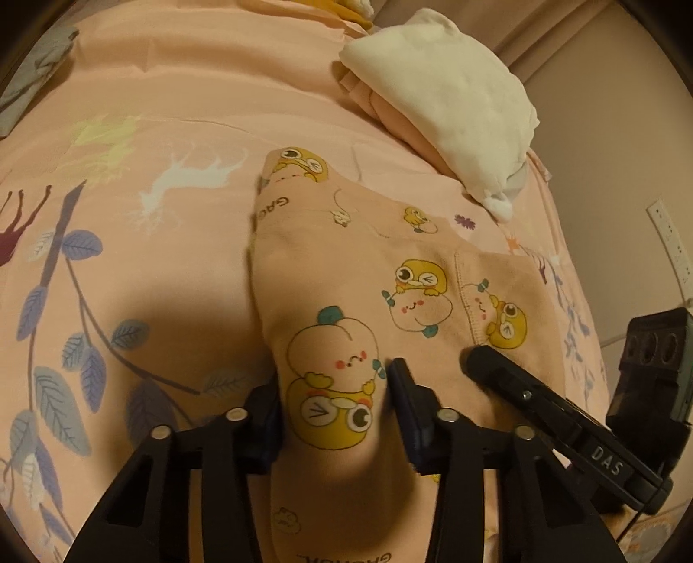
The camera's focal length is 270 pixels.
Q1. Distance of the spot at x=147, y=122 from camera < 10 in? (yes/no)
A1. yes

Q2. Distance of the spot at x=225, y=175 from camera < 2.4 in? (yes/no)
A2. no

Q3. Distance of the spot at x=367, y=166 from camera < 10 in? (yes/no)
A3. yes

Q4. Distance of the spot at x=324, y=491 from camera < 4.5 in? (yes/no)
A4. yes

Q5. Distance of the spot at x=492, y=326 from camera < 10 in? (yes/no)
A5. yes

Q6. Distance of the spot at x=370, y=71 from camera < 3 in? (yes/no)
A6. no

